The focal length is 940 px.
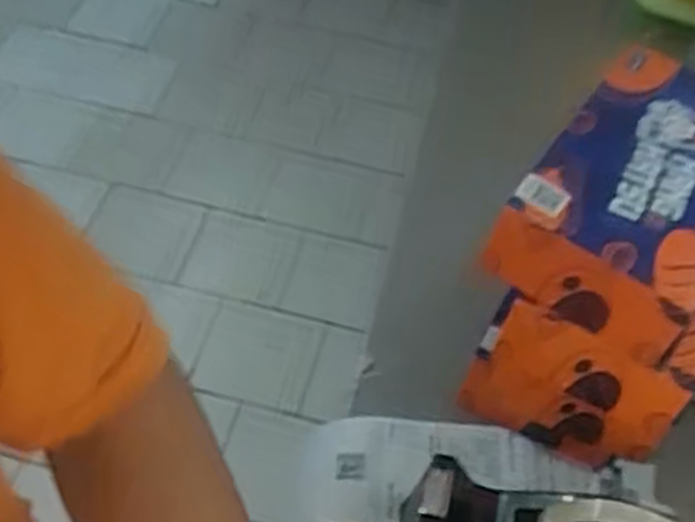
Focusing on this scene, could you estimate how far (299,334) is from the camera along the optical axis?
70.61 inches

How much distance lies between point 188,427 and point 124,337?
0.172 feet

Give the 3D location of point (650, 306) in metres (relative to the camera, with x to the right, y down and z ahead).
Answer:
(0.154, 0.023, 0.479)

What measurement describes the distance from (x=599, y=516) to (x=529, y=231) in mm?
164

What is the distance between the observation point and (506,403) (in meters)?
0.614

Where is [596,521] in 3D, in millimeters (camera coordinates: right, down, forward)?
(137, 143, 516)

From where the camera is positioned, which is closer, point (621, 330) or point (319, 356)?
point (621, 330)

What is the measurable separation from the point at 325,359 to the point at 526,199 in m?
1.305

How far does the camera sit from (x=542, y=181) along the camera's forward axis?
0.509 metres

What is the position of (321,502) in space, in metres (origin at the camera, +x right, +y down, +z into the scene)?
(-0.017, 0.160, 0.620)

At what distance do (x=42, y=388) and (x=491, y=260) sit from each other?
263mm

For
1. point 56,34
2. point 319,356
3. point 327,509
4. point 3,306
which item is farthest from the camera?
point 56,34

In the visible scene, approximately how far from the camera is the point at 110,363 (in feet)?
1.298

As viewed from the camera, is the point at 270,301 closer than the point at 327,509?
No

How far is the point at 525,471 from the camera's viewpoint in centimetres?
63.6

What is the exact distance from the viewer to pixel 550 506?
554 mm

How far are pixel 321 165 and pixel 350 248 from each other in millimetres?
226

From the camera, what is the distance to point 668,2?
101.7cm

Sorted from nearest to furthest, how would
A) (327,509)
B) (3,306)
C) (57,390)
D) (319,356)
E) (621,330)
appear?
(3,306) < (57,390) < (621,330) < (327,509) < (319,356)

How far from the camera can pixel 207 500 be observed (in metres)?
0.419

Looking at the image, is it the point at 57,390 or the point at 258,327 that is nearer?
the point at 57,390

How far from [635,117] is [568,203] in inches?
3.42

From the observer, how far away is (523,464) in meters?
0.638
